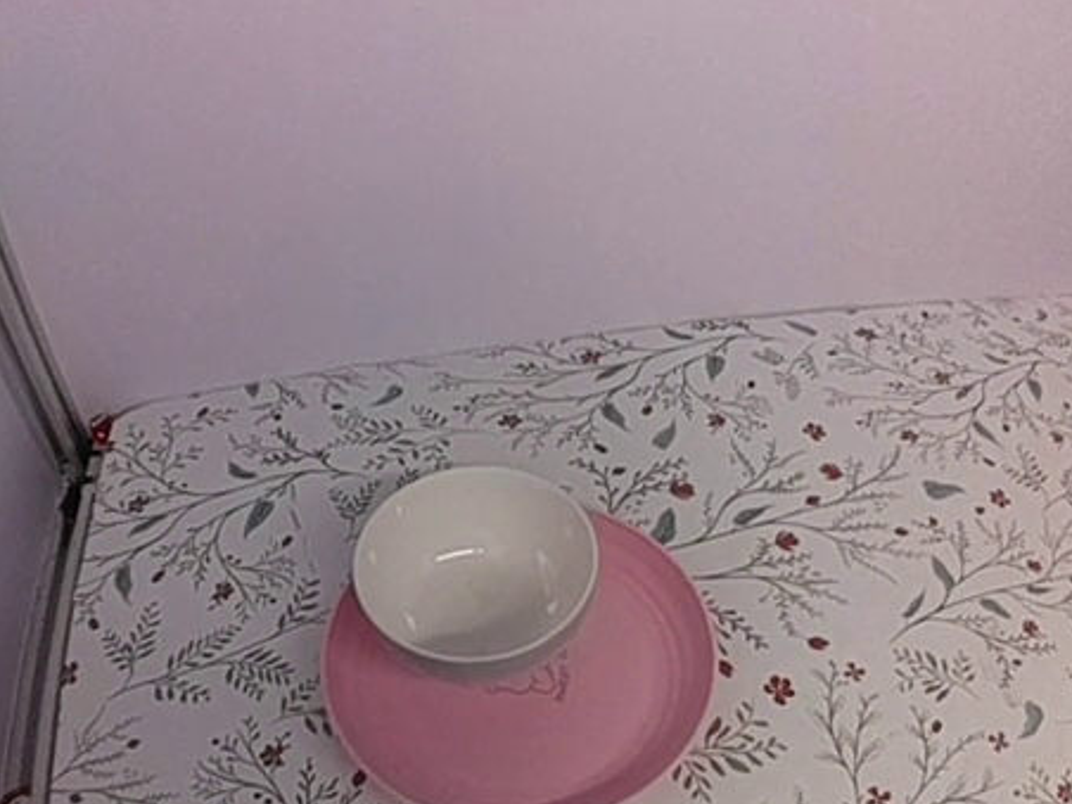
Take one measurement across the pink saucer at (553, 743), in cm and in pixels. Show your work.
Actual span: about 19.0 cm
Edges: (344, 740), (710, 631)
Span in pixels = sqrt((710 - 344)^2 + (740 - 631)^2) = 382 px
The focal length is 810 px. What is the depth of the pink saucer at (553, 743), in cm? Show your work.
Depth = focal length * actual span / span in pixels = 810 * 19.0 / 382 = 40.3 cm
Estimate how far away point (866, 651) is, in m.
0.42
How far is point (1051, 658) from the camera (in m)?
0.42
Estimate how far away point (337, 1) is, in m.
0.40
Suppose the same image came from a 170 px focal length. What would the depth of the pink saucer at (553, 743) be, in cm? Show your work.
Depth = focal length * actual span / span in pixels = 170 * 19.0 / 382 = 8.5 cm
